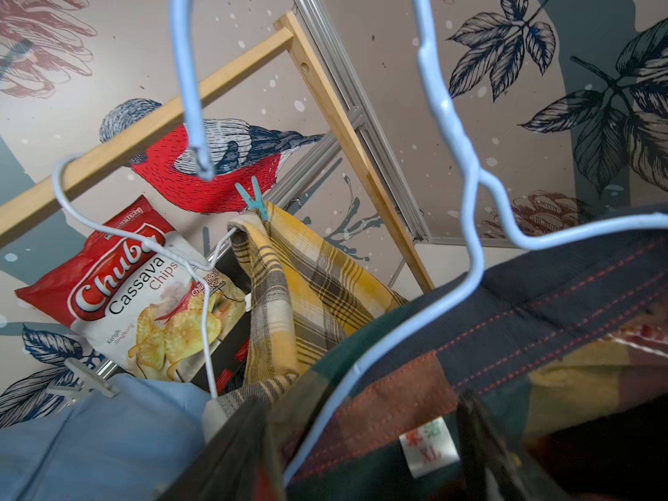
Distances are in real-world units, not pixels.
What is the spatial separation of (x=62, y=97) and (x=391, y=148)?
2.131ft

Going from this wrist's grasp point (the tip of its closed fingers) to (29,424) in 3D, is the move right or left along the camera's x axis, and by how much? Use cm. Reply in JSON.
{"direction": "left", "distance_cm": 19.6}

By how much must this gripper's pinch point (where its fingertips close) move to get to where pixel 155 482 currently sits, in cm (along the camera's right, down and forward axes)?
(-13.9, 11.1, 12.6)

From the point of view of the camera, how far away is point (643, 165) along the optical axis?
0.466 m

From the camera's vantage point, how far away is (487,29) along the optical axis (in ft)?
1.527

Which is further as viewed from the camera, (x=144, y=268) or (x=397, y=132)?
(x=397, y=132)

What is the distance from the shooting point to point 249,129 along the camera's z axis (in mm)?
581

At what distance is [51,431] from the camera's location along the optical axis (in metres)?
0.197

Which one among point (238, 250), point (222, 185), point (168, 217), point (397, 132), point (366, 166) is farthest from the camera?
point (397, 132)

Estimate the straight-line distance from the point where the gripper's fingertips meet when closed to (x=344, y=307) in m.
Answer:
0.383

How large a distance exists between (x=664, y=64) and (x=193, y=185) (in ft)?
2.523

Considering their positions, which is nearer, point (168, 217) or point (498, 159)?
point (168, 217)

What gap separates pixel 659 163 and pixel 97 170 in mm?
781

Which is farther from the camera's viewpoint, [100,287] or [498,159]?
[498,159]

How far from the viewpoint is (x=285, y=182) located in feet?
1.888

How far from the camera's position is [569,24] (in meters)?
0.401

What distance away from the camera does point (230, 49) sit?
1.777 feet

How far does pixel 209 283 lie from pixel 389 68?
22.06 inches

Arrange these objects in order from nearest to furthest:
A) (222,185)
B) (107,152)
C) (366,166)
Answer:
(107,152)
(366,166)
(222,185)

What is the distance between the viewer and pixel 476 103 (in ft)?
1.831

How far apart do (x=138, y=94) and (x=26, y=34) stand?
119mm

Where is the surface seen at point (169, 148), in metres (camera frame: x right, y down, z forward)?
(-0.277, -0.162, 0.497)

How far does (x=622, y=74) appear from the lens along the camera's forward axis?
0.404 m

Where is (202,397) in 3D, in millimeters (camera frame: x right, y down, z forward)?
(-156, 165, 354)

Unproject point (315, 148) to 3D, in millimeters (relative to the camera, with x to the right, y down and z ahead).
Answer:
(-40, -214, 629)

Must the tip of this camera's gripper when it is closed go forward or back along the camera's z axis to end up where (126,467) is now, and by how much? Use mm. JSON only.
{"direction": "forward", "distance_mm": 120}
